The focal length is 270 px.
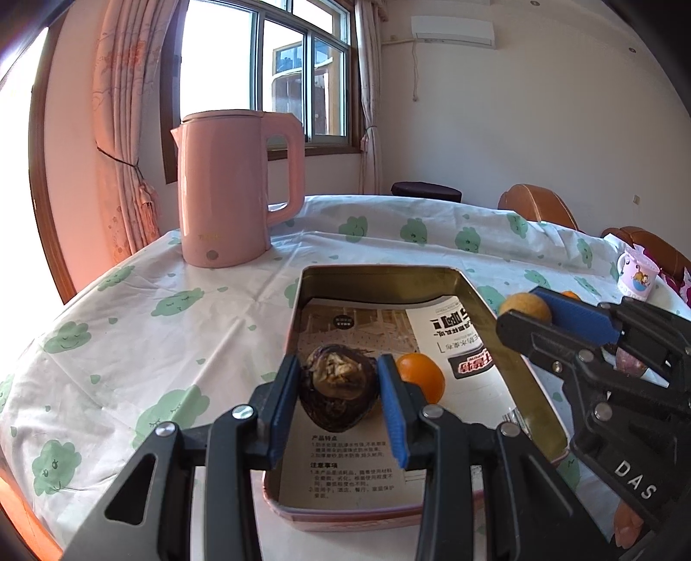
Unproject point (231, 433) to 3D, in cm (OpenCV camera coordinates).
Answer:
(-3.1, 4.1, 6.5)

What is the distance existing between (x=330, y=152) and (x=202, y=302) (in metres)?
1.827

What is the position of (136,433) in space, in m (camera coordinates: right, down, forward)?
(-0.139, 0.095, 0.123)

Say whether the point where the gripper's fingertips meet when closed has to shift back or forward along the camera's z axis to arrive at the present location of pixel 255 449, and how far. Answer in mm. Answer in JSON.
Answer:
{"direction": "back", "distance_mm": 66}

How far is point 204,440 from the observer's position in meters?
0.066

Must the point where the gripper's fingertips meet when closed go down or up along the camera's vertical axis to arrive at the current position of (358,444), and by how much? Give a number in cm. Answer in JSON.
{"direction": "down", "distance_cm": 5.3}

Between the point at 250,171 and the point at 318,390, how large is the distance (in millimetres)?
305

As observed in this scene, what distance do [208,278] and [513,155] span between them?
8.512 feet

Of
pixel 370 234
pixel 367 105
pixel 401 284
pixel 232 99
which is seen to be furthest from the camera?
pixel 367 105

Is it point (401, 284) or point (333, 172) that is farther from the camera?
point (333, 172)

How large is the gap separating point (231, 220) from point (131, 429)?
27.4 centimetres

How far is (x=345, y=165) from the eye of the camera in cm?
198.4

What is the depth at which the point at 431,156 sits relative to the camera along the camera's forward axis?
2.127 metres

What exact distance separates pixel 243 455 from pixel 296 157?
0.359m

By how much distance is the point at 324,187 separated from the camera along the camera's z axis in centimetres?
180.1

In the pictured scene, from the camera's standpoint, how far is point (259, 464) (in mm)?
64

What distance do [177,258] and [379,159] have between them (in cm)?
222.4

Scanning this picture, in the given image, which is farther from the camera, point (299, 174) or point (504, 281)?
point (299, 174)

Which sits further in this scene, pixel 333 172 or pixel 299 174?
pixel 333 172

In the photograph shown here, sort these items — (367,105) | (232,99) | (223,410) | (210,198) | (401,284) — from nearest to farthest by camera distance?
(223,410) → (401,284) → (210,198) → (232,99) → (367,105)

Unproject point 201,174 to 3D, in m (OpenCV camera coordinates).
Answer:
(-0.174, -0.154, 0.278)

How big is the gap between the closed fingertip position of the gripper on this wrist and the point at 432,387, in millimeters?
62

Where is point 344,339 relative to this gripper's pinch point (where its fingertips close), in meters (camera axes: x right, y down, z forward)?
(0.006, 0.002, 0.089)

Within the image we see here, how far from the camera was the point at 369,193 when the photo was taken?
7.434 ft

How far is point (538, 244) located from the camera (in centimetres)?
36.3

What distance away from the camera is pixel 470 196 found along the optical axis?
215.2 cm

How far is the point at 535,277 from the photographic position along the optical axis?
322mm
